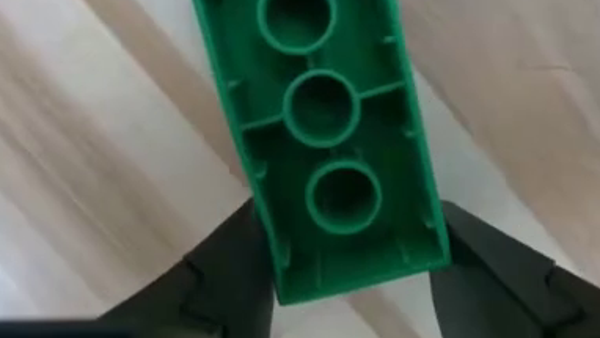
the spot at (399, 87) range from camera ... 3.3 in
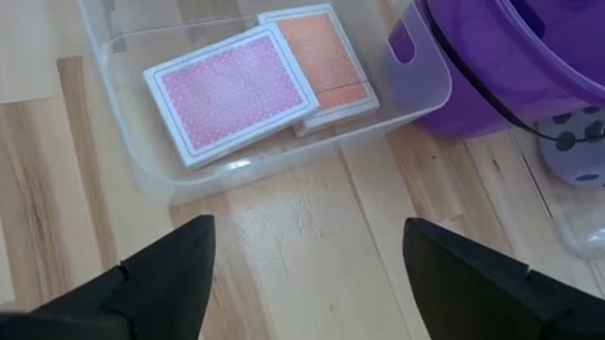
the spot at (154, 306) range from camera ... 2.6 in
